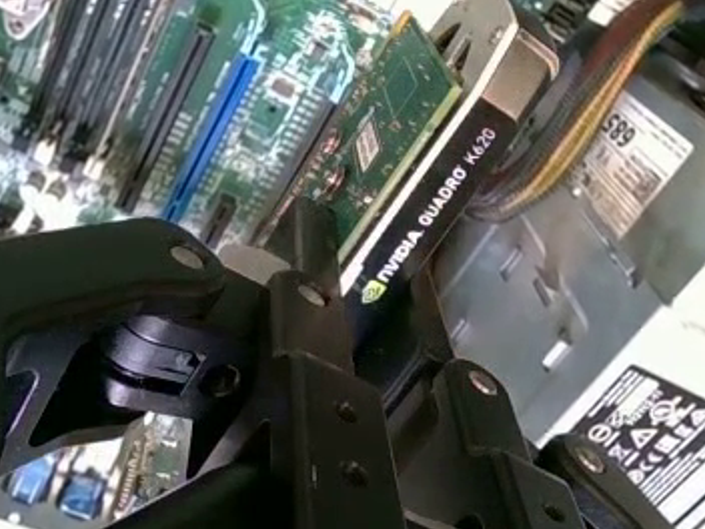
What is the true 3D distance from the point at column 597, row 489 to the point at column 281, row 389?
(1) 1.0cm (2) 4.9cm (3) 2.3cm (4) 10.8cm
(2) 4.9cm
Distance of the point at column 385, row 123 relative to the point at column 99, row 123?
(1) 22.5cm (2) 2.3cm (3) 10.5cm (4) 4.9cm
(1) 22.5cm
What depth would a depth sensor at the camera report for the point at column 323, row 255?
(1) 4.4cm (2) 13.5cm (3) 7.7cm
(2) 13.5cm
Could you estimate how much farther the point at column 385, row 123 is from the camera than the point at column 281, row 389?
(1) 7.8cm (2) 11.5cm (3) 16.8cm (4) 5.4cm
(4) 5.4cm
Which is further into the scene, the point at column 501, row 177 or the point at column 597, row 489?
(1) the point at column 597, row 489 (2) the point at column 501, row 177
(2) the point at column 501, row 177
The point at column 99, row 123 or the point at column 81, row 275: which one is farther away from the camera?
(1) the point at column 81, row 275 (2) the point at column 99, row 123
(2) the point at column 99, row 123
